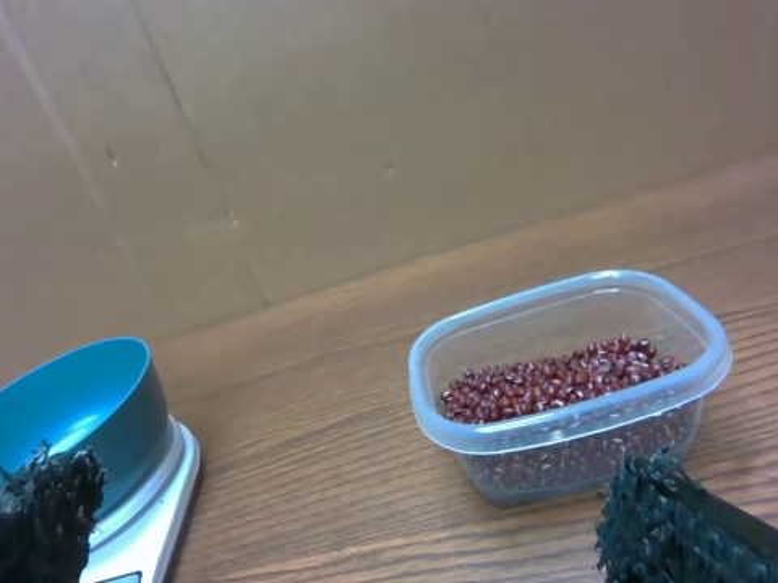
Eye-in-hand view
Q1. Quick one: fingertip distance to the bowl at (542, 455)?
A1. 19.5 cm.

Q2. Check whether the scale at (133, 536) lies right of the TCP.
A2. No.

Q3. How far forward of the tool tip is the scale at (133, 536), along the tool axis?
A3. 17.0 cm.

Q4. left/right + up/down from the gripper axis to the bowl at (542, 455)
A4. 9.0 cm right, 11.2 cm down.

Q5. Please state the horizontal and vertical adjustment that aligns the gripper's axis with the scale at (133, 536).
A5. 14.8 cm left, 21.7 cm down.

